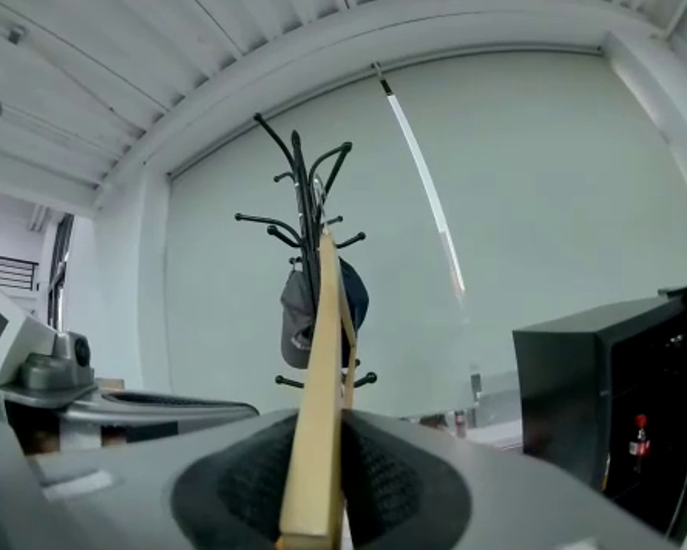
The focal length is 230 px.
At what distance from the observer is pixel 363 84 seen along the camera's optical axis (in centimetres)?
120.7

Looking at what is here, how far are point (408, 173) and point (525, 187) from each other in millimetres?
523

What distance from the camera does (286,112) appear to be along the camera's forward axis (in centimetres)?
133.6

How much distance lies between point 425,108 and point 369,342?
1188 mm

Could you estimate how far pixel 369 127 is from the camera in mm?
1128

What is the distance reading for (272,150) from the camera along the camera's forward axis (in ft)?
4.25

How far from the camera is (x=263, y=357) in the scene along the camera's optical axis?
3.464 ft

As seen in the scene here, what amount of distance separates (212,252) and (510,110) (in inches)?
71.42

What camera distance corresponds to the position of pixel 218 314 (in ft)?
3.88

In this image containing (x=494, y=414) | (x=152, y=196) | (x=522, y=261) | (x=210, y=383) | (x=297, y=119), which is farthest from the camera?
(x=152, y=196)

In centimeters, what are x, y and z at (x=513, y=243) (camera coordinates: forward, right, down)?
(83.7, 68.4, -13.5)

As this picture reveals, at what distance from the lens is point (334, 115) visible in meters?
1.22

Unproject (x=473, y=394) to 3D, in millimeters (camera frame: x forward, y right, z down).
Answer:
(776, 507, 450)

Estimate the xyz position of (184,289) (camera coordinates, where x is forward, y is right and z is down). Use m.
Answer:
(1.307, -1.020, 0.082)

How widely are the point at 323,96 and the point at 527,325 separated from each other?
1.61m

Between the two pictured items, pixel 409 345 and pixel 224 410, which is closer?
pixel 224 410

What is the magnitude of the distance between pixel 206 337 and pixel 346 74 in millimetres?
1806

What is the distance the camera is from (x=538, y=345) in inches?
18.85

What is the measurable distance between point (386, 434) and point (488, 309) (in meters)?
0.93

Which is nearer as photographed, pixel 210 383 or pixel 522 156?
pixel 522 156

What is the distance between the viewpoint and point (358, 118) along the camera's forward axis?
116.1 cm

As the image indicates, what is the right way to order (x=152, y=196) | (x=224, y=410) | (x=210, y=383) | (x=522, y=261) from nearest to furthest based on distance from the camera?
(x=224, y=410) < (x=522, y=261) < (x=210, y=383) < (x=152, y=196)
